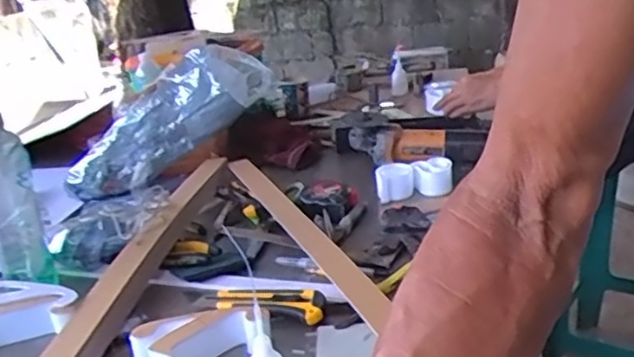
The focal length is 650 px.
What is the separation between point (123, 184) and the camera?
3.722 feet

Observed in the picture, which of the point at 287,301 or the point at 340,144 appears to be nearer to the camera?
the point at 287,301

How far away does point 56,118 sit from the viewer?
209.1 centimetres

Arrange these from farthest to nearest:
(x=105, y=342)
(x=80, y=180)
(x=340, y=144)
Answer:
(x=340, y=144)
(x=80, y=180)
(x=105, y=342)

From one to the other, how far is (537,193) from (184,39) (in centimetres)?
136.7

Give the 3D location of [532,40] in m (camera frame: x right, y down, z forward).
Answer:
(0.099, -0.063, 0.299)

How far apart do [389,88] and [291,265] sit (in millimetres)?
947

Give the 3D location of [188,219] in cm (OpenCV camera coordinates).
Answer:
(-18.9, 6.1, 95.9)

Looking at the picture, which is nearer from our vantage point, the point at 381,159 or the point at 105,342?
the point at 105,342

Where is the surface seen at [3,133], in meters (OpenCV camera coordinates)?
(-0.368, -0.053, 0.765)

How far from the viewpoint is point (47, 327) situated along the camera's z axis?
0.747 meters

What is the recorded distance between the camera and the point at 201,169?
3.602 ft

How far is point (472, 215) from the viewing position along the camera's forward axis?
1.140 ft

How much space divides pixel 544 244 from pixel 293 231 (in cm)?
61.5

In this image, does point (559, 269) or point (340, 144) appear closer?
point (559, 269)

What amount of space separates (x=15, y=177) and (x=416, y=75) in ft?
3.932

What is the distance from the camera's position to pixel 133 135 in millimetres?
1137

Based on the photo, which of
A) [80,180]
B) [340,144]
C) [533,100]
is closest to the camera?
[533,100]

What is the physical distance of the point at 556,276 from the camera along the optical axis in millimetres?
346

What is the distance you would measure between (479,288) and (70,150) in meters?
1.290

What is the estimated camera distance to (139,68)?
1408 mm

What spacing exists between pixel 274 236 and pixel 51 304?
0.307 meters

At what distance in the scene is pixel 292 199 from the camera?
3.406 feet
